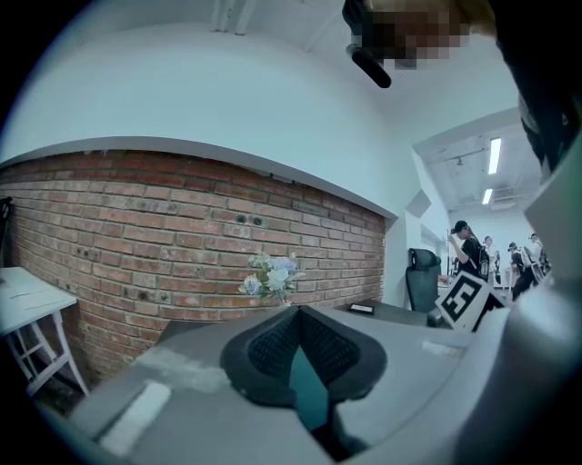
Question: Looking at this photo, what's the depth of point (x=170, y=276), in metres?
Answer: 0.400 m.

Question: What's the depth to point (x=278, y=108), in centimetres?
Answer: 51.2 cm.

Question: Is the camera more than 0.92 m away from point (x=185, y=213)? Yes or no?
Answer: No.

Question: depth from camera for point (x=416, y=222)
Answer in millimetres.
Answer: 1025 mm.

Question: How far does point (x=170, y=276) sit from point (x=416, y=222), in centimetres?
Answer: 175.1 cm.

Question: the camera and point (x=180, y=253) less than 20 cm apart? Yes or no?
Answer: No.

